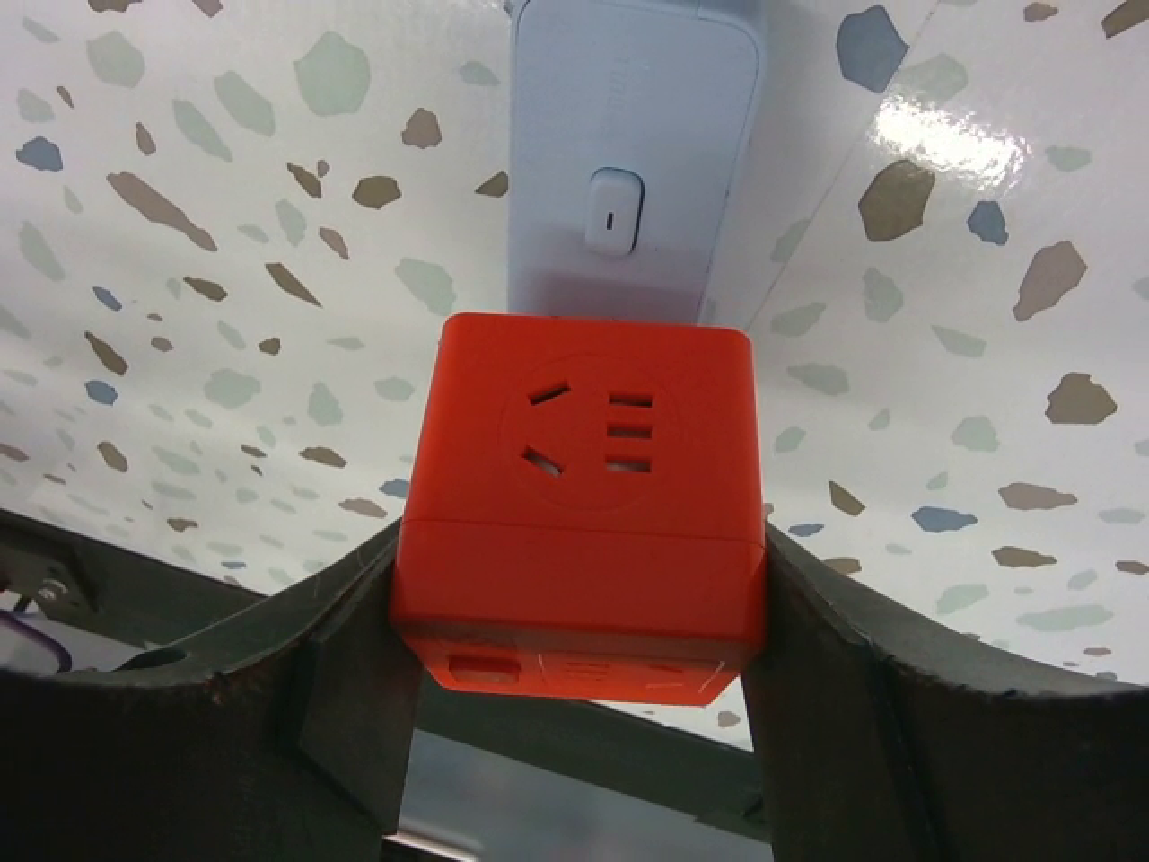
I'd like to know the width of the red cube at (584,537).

0.058 meters

